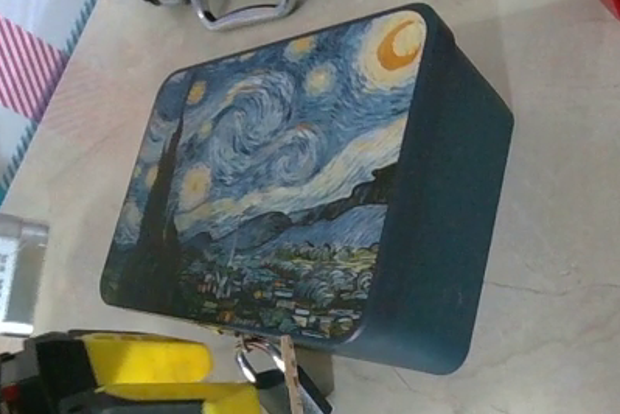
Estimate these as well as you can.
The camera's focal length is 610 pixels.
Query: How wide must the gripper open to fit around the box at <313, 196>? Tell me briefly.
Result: Best guess: 0.126 m.
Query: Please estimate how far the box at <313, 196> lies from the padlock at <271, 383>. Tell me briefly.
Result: Best guess: 0.095 m.
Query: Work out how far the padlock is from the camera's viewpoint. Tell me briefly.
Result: 0.276 m from the camera.
